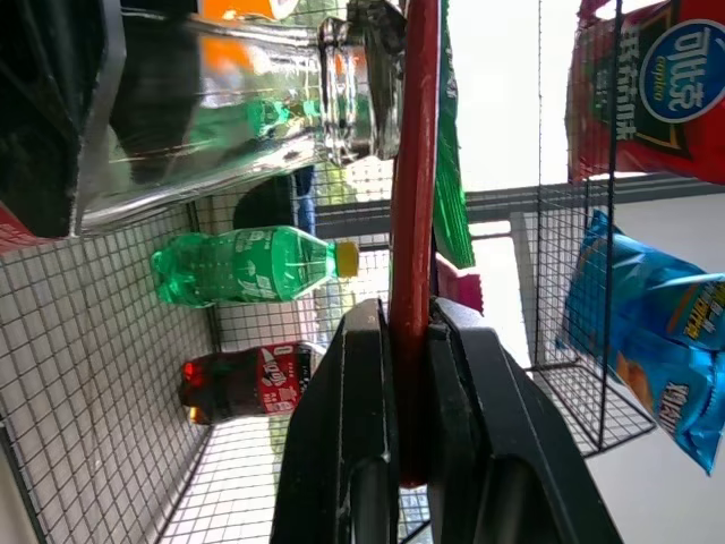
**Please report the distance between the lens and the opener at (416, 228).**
Close to 79 millimeters.

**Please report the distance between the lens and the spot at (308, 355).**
Close to 391 millimeters.

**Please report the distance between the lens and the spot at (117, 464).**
Close to 259 millimeters.

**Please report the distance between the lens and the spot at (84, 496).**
Close to 224 millimeters.

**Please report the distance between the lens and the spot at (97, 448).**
Close to 244 millimeters.

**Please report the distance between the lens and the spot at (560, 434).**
Close to 61 millimeters.

